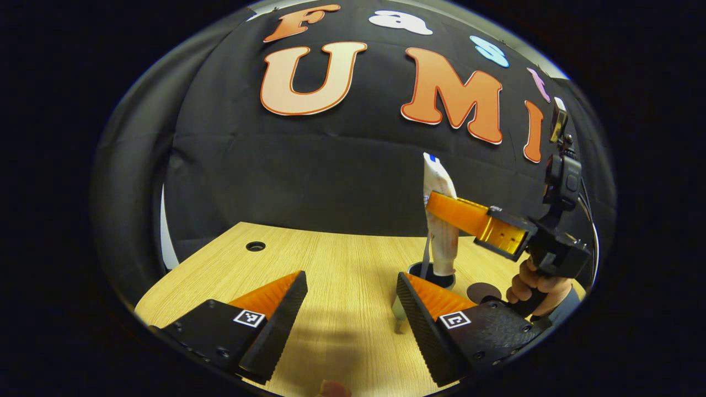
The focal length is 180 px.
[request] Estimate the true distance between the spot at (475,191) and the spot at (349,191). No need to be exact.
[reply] 434 mm.
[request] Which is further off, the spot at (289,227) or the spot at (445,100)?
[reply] The spot at (289,227).
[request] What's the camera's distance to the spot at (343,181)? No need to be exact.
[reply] 488 mm.
